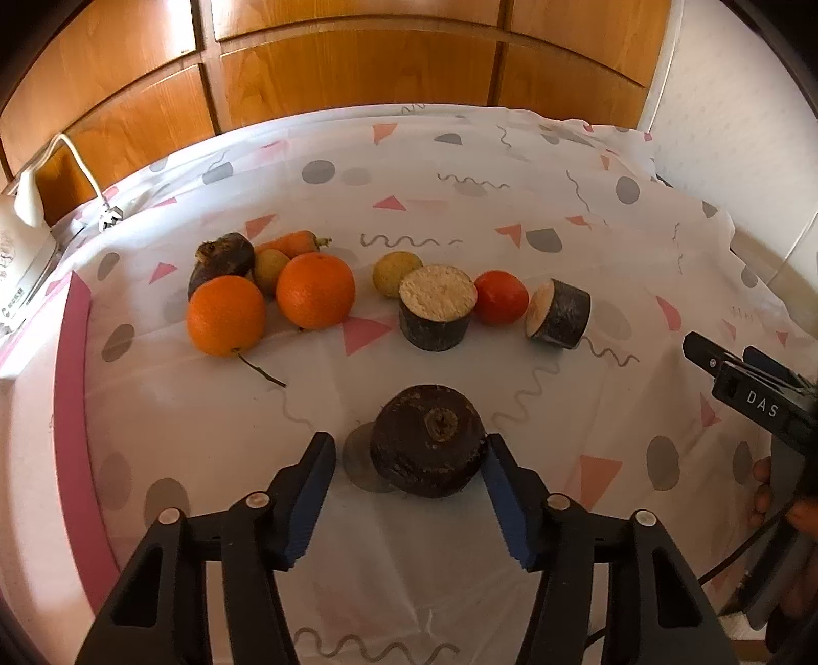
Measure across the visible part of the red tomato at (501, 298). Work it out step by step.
Real size: about 2.8 cm
Edges: (501, 270), (502, 325)
Apparent size = sqrt((502 - 501)^2 + (325 - 270)^2) = 55 px
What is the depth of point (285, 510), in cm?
7.2
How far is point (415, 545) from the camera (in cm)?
10.2
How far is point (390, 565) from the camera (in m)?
0.097
